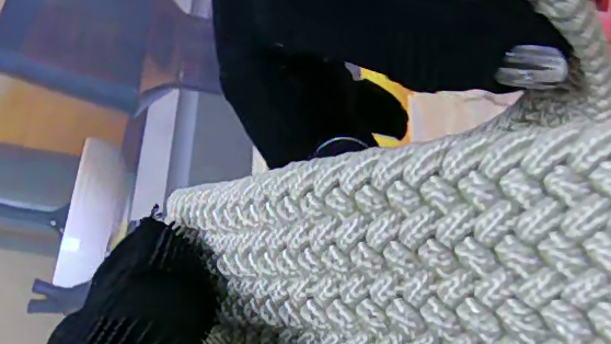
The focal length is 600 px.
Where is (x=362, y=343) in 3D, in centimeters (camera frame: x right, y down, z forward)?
(0.8, 2.5, 8.4)

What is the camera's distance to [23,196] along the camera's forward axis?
47.6 cm

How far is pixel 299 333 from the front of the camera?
0.298 ft

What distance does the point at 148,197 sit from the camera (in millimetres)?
511

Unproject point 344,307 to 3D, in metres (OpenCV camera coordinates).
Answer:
(0.006, 0.020, 0.086)

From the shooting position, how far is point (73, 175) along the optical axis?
1.645ft

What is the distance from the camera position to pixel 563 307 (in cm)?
6.9

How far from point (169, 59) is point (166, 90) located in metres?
0.042

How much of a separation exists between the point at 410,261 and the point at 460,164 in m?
0.014

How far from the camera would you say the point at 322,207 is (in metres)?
0.091

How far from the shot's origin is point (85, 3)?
0.634 metres

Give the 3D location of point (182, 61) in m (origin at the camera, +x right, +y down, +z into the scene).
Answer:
(-0.124, -0.107, 0.621)

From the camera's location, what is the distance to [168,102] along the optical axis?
58.2 centimetres

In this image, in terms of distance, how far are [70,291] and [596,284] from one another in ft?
1.416

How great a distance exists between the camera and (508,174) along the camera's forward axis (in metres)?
0.076

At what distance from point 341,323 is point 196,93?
533mm
